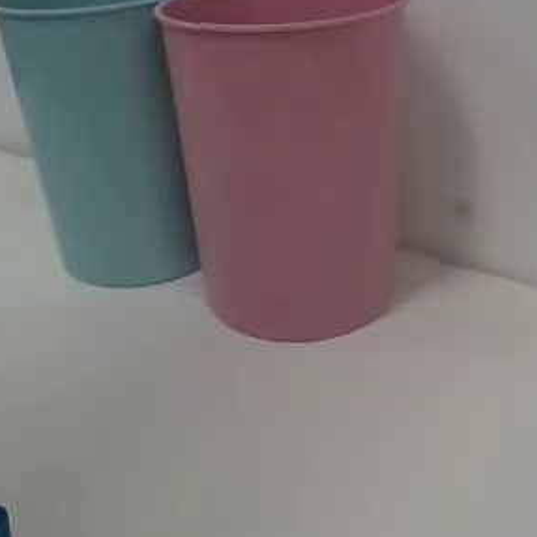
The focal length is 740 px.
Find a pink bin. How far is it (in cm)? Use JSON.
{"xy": [289, 126], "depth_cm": 45.2}
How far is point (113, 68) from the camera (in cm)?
51.0
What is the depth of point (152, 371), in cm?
51.7
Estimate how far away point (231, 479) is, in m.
0.42
